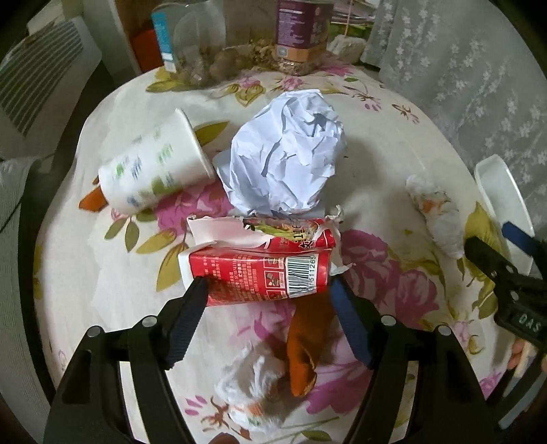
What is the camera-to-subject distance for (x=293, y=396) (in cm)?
11.5

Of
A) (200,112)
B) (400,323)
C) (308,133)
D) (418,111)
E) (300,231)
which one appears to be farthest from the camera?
(418,111)

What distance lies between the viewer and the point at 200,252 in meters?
0.119

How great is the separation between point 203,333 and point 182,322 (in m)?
0.066

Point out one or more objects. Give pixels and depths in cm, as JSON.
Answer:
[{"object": "tipped paper cup", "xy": [154, 167], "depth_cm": 11.9}, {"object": "torn red carton", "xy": [260, 263], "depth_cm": 10.9}, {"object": "tissue wad", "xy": [253, 389], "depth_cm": 9.2}, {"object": "crumpled white paper ball", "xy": [287, 157], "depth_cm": 10.5}, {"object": "orange wrapper", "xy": [303, 345], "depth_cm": 11.8}]

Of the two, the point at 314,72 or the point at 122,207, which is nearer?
the point at 122,207

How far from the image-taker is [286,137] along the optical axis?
10.0 centimetres

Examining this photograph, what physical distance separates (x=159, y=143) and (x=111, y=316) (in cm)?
14.5

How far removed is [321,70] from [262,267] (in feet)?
0.976

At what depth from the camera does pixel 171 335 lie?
2.57 inches

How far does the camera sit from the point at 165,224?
6.25 inches

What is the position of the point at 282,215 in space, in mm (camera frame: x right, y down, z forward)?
(8, -7, 127)

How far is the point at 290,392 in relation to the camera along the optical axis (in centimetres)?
11.6

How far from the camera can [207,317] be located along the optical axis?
0.135 meters

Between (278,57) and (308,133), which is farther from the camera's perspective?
(278,57)

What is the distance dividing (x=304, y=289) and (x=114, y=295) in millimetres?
154

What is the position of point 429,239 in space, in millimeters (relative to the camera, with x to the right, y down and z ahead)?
(151, 13, 158)

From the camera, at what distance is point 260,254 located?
114mm
